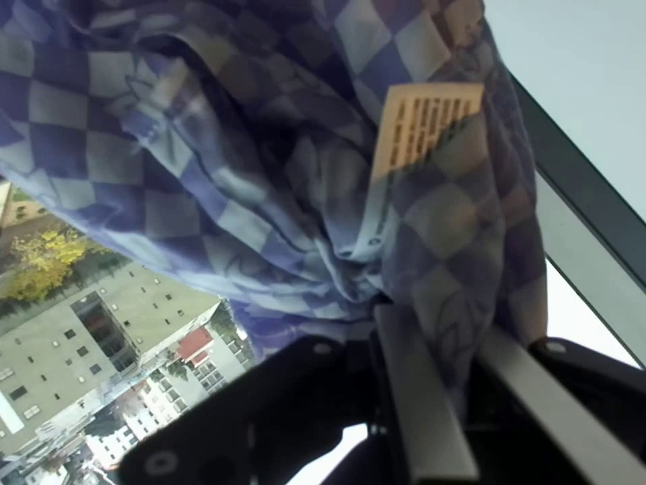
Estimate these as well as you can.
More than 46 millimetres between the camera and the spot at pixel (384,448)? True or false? true
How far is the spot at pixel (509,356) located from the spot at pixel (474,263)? 22 millimetres
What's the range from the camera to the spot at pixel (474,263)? 116 millimetres
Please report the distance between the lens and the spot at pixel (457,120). 120 millimetres
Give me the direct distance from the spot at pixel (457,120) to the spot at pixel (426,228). 27 millimetres
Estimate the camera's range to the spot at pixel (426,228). 118 millimetres
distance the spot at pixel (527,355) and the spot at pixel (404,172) 51 millimetres
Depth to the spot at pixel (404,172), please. 121 millimetres
